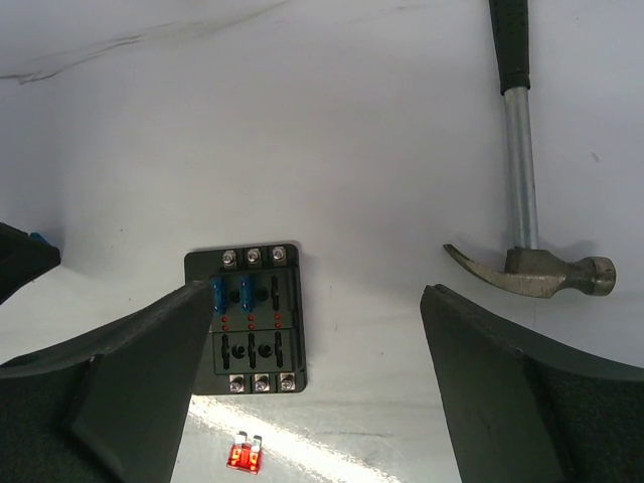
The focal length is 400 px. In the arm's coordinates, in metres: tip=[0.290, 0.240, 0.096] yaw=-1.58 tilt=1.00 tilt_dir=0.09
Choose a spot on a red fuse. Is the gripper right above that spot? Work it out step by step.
Red fuse: pixel (245, 458)
Going straight down, the gripper lands at: (337, 291)
Error right in the image ≈ -0.055 m
Error up in the image ≈ -0.097 m
Image right, in the arm's axes = (cos(yaw), sin(yaw)) = (cos(-1.58), sin(-1.58)) = (-0.009, -1.000)
Image up, in the arm's axes = (-sin(yaw), cos(yaw)) = (1.000, -0.009)
Move = error right * image right + error up * image up = -0.055 * (-0.009, -1.000) + (-0.097) * (1.000, -0.009) = (-0.097, 0.056) m
Target = tip + move = (0.290, 0.240) + (-0.097, 0.056) = (0.193, 0.296) m
Length of the move = sqrt((-0.097)^2 + 0.056^2) = 0.112 m
Lined up (within 0.02 m)? 0.112 >= 0.02, so no
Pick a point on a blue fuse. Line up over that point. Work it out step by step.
Blue fuse: pixel (247, 286)
Going straight down, the gripper lands at: (337, 291)
Error right in the image ≈ -0.045 m
Error up in the image ≈ 0.003 m
Image right, in the arm's axes = (cos(yaw), sin(yaw)) = (cos(-1.58), sin(-1.58)) = (-0.009, -1.000)
Image up, in the arm's axes = (-sin(yaw), cos(yaw)) = (1.000, -0.009)
Move = error right * image right + error up * image up = -0.045 * (-0.009, -1.000) + 0.003 * (1.000, -0.009) = (0.003, 0.045) m
Target = tip + move = (0.290, 0.240) + (0.003, 0.045) = (0.293, 0.285) m
Length of the move = sqrt(0.003^2 + 0.045^2) = 0.045 m
Lined up before moving (within 0.02 m)? 0.045 >= 0.02, so no
